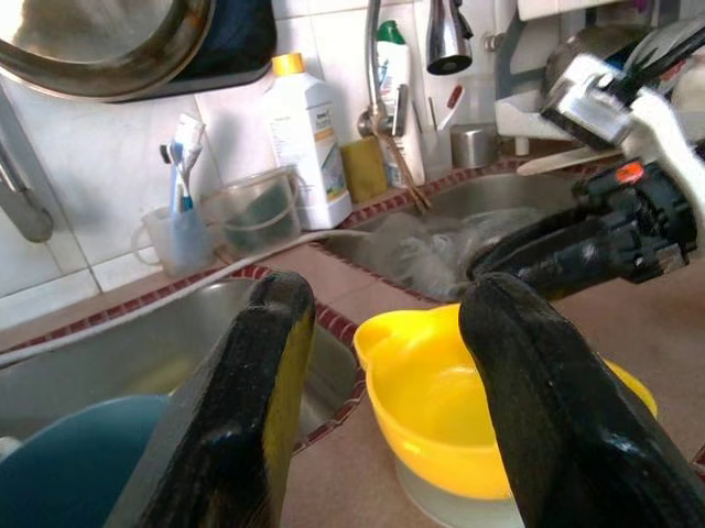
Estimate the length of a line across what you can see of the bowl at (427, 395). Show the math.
Actual size ≈ 10.6 cm
Edge pixels: (403, 311), (456, 494)
Size in pixels = √((456 − 403)² + (494 − 311)²) = 191 px
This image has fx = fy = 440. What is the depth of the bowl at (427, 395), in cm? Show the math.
Depth = focal length × actual size / size in pixels = 440 × 10.6 / 191 = 24.4 cm
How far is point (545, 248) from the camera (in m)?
0.210
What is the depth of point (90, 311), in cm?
51.9
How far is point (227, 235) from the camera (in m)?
0.538
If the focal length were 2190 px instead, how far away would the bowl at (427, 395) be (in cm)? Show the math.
Depth = focal length × actual size / size in pixels = 2190 × 10.6 / 191 = 121.5 cm
